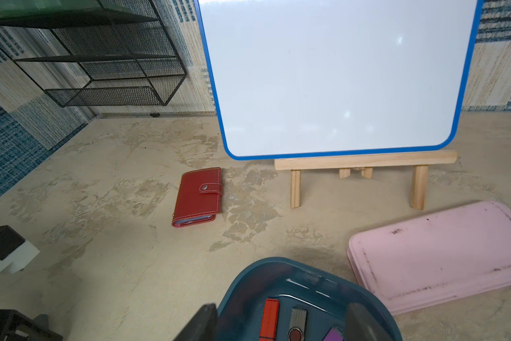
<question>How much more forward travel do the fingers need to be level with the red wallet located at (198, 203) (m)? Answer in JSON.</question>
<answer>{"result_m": 0.268}</answer>
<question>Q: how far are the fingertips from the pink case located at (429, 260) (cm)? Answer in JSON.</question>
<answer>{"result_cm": 23.0}</answer>
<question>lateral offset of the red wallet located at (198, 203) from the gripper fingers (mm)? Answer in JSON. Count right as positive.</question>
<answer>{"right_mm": -145}</answer>
